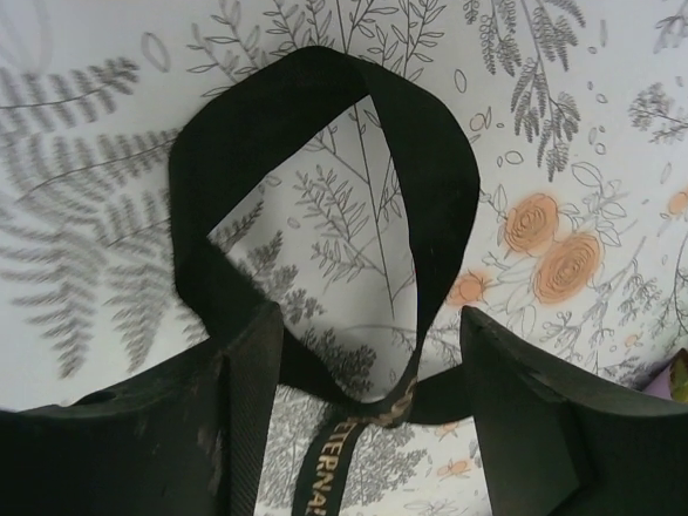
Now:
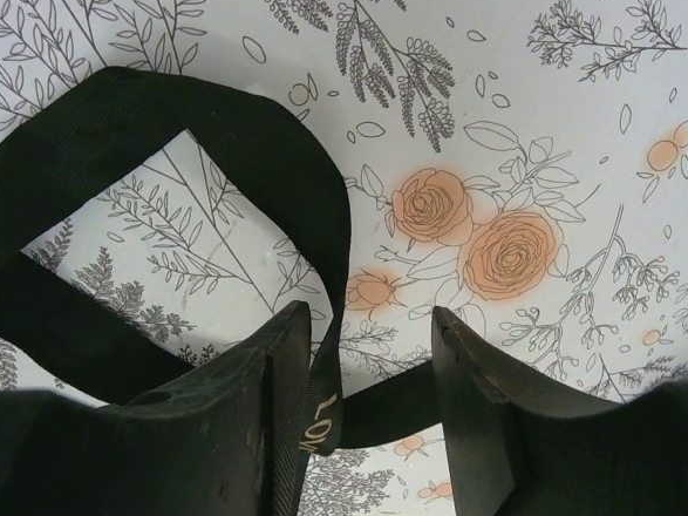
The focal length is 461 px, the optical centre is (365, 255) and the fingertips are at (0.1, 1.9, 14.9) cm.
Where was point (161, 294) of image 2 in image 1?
[309, 279]
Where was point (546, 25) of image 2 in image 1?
[643, 98]
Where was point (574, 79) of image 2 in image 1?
[647, 140]
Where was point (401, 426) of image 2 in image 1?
[447, 411]
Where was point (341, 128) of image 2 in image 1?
[495, 153]
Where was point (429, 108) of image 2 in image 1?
[556, 147]
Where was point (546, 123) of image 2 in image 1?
[621, 170]
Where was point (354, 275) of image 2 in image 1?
[462, 274]
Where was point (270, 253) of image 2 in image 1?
[408, 251]
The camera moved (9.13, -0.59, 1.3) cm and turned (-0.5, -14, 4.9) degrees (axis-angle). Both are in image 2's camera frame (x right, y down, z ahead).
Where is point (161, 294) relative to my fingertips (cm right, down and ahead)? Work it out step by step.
Same point in image 1: (309, 279)
Lens distortion: small
Without the rotation = (309, 279) rotated by (0.5, 14, -4.9) degrees = (424, 275)
Shift in x = 424 - 161 = 263 px
Pixels from centre = 424 - 365 = 59 px
Depth = (focal length * move right - pixels from centre * move ahead) / shift = (461 * 9.13 - 59 * 1.3) / 263 = (4208.93 - 76.7) / 263 = 4132.23 / 263 = 15.7 cm
Right of the camera = (x - centre x) * depth / focal length = (161 - 365) * 15.7 / 461 = -6.9 cm
Down from the camera = (y - centre y) * depth / focal length = (294 - 255) * 15.7 / 461 = 1.3 cm
Offset = (right, down, depth) - fingertips = (-6.9, 1.3, 15.7) - (0.1, 1.9, 14.9) = (-7.0, -0.6, 0.8) cm
Between the fingers? no
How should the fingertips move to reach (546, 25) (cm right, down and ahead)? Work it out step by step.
Same point in image 1: (643, 98)
Lens distortion: small
Without the rotation = (643, 98) rotated by (0.5, 14, -4.9) degrees = (809, 27)
Shift in x = 809 - 546 = 263 px
Pixels from centre = 809 - 365 = 444 px
Depth = (focal length * move right - pixels from centre * move ahead) / shift = (461 * 9.13 - 444 * 1.3) / 263 = (4208.93 - 577.2) / 263 = 3631.73 / 263 = 13.8 cm
Right of the camera = (x - centre x) * depth / focal length = (546 - 365) * 13.8 / 461 = 5.4 cm
Down from the camera = (y - centre y) * depth / focal length = (25 - 255) * 13.8 / 461 = -6.9 cm
Offset = (right, down, depth) - fingertips = (5.4, -6.9, 13.8) - (0.1, 1.9, 14.9) = (5.3, -8.8, -1.1) cm
Between the fingers? no
